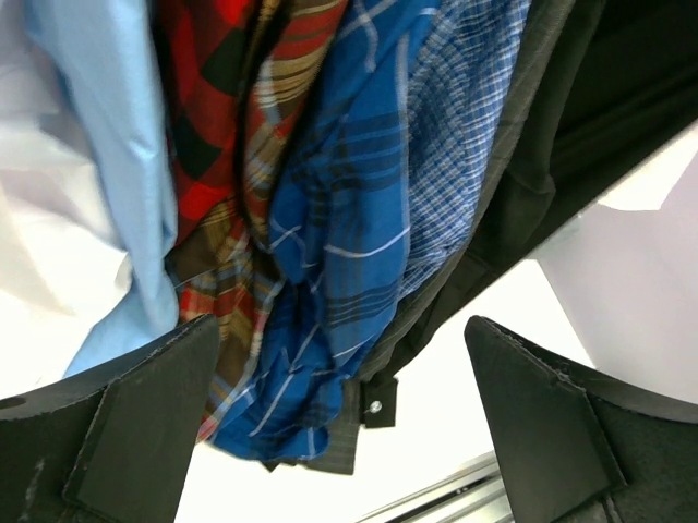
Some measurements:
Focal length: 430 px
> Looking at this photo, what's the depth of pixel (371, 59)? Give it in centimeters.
21.1 centimeters
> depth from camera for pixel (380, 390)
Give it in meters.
0.499 meters
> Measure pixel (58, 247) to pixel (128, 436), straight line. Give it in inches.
10.3 inches
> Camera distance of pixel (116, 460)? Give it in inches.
3.2 inches
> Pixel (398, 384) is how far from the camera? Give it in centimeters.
52.5 centimeters
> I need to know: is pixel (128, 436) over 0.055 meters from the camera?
yes
